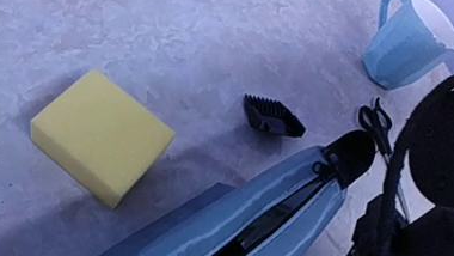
**Question:** In a depth image where larger numbers mean farther from the camera, which would have the larger value, the yellow sponge or the scissors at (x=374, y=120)? Return JSON.
**Answer:** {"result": "the scissors"}

**Question:** Hauling the scissors over to the yellow sponge, which side of the scissors is the trailing side, right or left? Return JSON.
**Answer:** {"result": "right"}

**Question:** Suppose a pointer is wrongly resting on the yellow sponge instead of the scissors. To fix it, should it slide right or left in the picture? Return JSON.
**Answer:** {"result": "right"}

**Question:** If a photographer sorted just the scissors and the yellow sponge into near and far layers, would the yellow sponge go in the foreground or the background? Return JSON.
**Answer:** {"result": "the foreground"}

